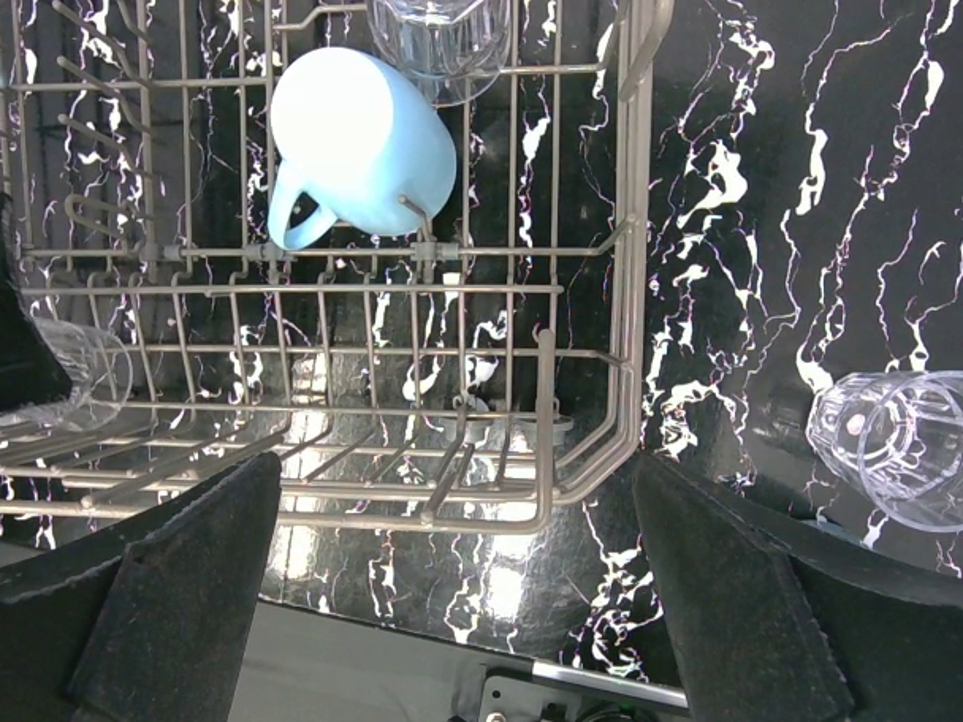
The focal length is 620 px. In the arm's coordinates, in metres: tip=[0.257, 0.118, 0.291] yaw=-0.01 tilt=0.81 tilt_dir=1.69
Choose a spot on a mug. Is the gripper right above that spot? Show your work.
Mug: pixel (358, 138)
Where the gripper would land: (518, 388)
Offset right in the picture: about -0.063 m
Offset up in the picture: about 0.123 m
Picture right, in the arm's axes = (cos(yaw), sin(yaw)) = (cos(-0.01), sin(-0.01)) = (1.000, -0.010)
Picture up, in the arm's axes = (-sin(yaw), cos(yaw)) = (0.010, 1.000)
Move = offset right * picture right + offset up * picture up = -0.063 * (1.000, -0.010) + 0.123 * (0.010, 1.000) = (-0.062, 0.124) m
Target = tip + move = (0.257, 0.118) + (-0.062, 0.124) = (0.195, 0.242) m
Length of the move = sqrt((-0.062)^2 + 0.124^2) = 0.139 m
Lined up (within 0.02 m)? 0.139 >= 0.02, so no
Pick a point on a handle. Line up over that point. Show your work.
Handle: pixel (295, 238)
Where the gripper would land: (518, 388)
Offset right in the picture: about -0.130 m
Offset up in the picture: about 0.096 m
Picture right, in the arm's axes = (cos(yaw), sin(yaw)) = (cos(-0.01), sin(-0.01)) = (1.000, -0.010)
Picture up, in the arm's axes = (-sin(yaw), cos(yaw)) = (0.010, 1.000)
Move = offset right * picture right + offset up * picture up = -0.130 * (1.000, -0.010) + 0.096 * (0.010, 1.000) = (-0.129, 0.097) m
Target = tip + move = (0.257, 0.118) + (-0.129, 0.097) = (0.128, 0.215) m
Length of the move = sqrt((-0.129)^2 + 0.097^2) = 0.161 m
Already lined up (within 0.02 m)? 0.161 >= 0.02, so no
